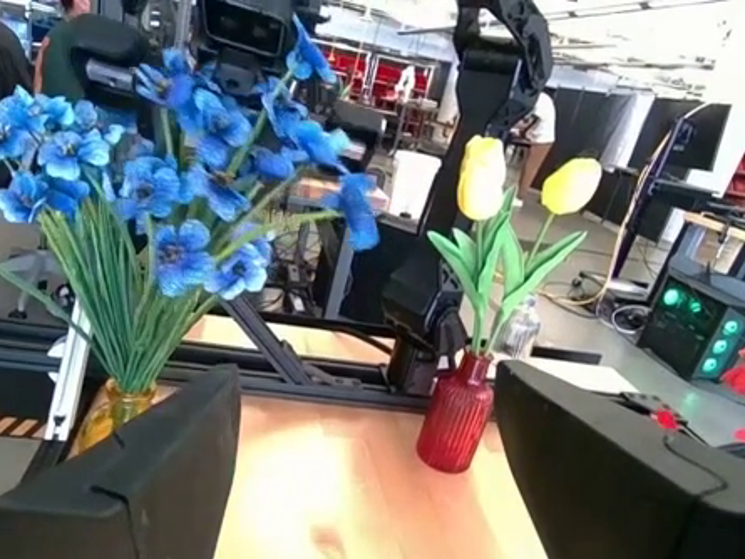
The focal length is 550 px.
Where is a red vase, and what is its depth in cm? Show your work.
Position in the image: (461, 404)
Opposite edges: (440, 469), (477, 357)
Span in pixels = √((477 - 440)² + (469 - 357)²) = 118 px
Physical span ≈ 12.2 cm
Distance from the camera = focal length × physical span / span in pixels = 550 × 12.2 / 118 = 56.9 cm
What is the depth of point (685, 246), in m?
3.608
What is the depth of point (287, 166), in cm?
29.3
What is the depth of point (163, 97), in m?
0.290
